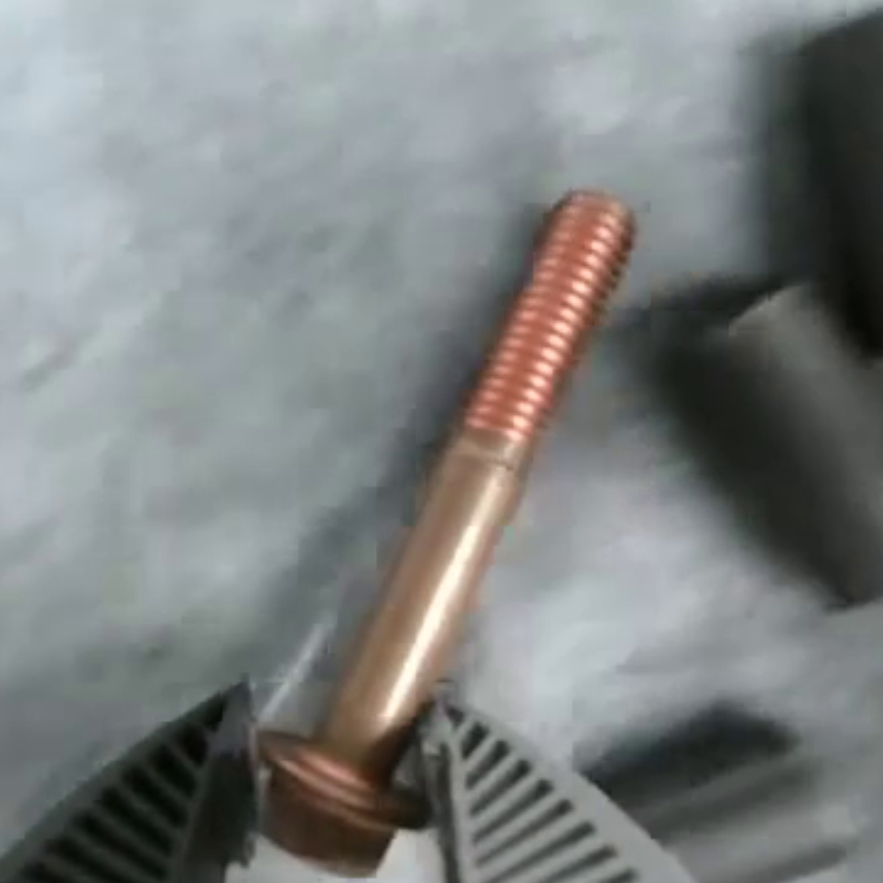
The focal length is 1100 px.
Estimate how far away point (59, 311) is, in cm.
13.6
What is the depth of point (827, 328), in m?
0.120
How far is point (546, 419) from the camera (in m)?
0.130
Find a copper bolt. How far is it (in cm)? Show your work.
Location: (333, 808)
Endpoints: (312, 863), (513, 304)
Size in the image = √((513 − 312)² + (863 − 304)²) = 594 px
Actual size ≈ 6.8 cm
Depth = focal length × actual size / size in the image = 1100 × 6.8 / 594 = 12.6 cm
